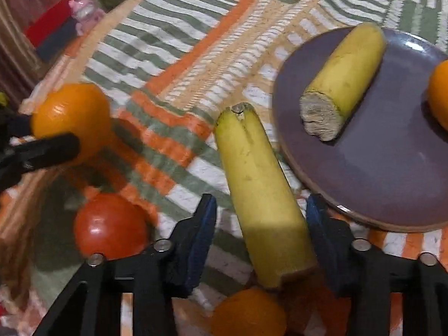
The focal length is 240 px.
Pushing the orange seen at <250, 321> to the patchwork striped cloth seen at <208, 42> moves it, in depth from the camera, farther
For it to be horizontally centred in the picture, the red tomato-like fruit seen at <108, 225> would have to travel to the right.
The answer for where the patchwork striped cloth seen at <208, 42> is vertically in the image relative to the yellow cut banana-like fruit seen at <271, 220> is up.
Along the image's vertical axis, the orange seen at <250, 321> is displaced from the yellow cut banana-like fruit seen at <271, 220> in this direction: down.
